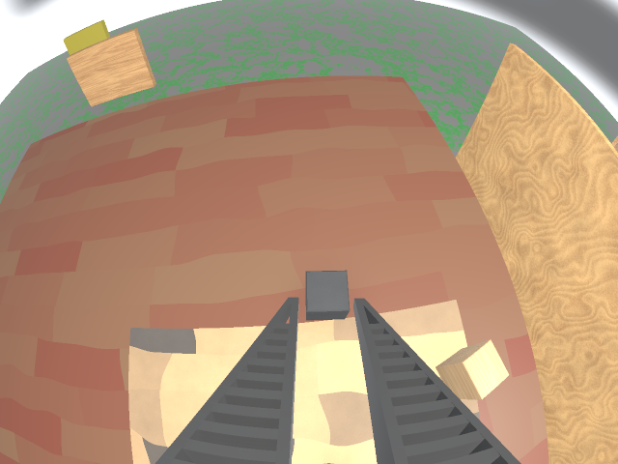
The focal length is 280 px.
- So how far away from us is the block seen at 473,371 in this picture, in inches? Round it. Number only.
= 7
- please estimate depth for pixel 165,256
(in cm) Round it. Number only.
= 30
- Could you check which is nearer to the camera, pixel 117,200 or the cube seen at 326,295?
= cube seen at 326,295
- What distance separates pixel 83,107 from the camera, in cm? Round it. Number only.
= 161
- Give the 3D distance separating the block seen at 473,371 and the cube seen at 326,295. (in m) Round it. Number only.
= 0.14
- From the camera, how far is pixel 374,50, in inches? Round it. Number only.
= 74
